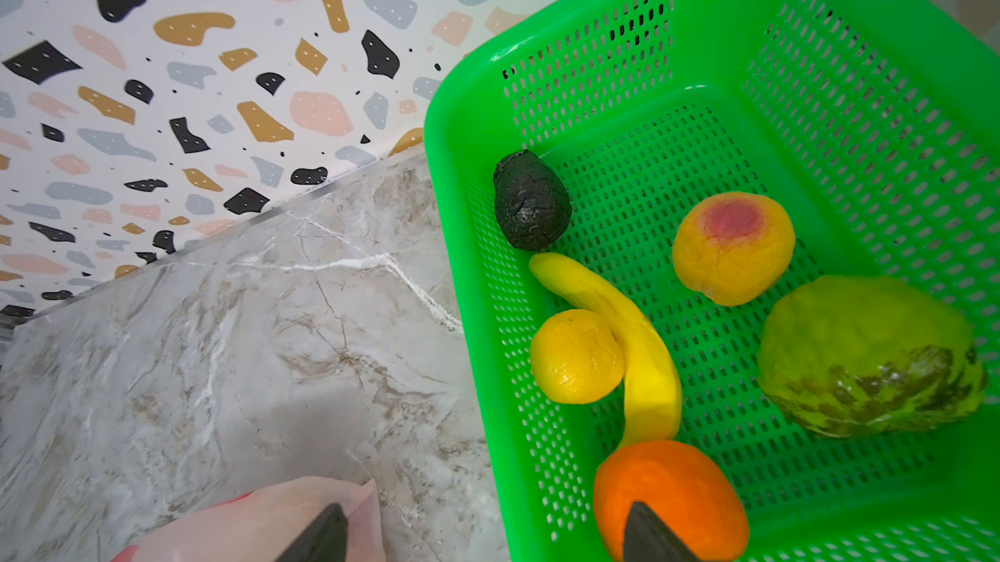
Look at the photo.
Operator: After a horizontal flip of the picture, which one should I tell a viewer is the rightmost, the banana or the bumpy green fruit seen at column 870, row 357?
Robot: the banana
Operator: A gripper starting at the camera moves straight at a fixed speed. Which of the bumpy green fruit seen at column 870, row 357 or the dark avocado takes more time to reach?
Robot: the dark avocado
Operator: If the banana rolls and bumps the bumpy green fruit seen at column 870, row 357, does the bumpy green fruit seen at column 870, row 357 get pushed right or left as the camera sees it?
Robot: right
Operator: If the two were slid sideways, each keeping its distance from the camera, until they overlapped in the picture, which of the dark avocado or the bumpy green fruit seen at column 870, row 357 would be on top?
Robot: the bumpy green fruit
